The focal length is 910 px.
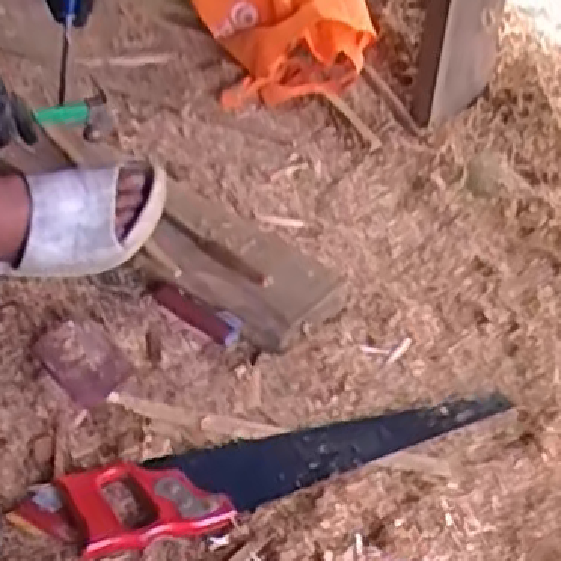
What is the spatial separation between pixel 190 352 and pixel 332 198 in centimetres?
36.9

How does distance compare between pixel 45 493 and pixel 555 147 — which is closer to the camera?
pixel 45 493

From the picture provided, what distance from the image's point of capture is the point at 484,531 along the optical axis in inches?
32.49

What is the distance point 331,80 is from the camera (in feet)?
4.485

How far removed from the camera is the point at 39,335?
0.948 meters

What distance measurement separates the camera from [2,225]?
3.274 ft

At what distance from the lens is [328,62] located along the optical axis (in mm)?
1373

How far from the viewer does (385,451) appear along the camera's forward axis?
878 mm

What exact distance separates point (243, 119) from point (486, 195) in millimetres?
366

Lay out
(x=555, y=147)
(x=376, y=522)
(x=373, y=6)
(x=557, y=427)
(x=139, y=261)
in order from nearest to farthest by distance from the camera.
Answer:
(x=376, y=522) < (x=557, y=427) < (x=139, y=261) < (x=555, y=147) < (x=373, y=6)

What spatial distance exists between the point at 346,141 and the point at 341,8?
20.6 cm

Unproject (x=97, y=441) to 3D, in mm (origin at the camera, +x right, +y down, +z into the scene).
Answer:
(-175, 154, 863)

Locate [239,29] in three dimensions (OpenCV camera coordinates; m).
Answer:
(-0.064, -0.389, 1.421)

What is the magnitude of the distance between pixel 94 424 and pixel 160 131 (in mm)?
528

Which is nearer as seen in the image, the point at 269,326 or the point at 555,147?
the point at 269,326

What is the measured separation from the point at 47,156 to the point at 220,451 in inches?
17.68

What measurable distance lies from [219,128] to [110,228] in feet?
1.190

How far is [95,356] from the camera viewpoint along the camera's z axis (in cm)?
94.5

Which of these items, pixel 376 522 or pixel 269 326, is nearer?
pixel 376 522

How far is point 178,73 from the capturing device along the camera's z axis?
4.412 feet

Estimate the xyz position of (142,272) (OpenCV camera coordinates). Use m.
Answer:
(-0.154, -0.009, 1.017)

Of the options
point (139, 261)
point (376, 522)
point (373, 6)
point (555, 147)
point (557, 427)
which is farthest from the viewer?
point (373, 6)

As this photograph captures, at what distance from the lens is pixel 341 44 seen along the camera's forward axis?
1.372m
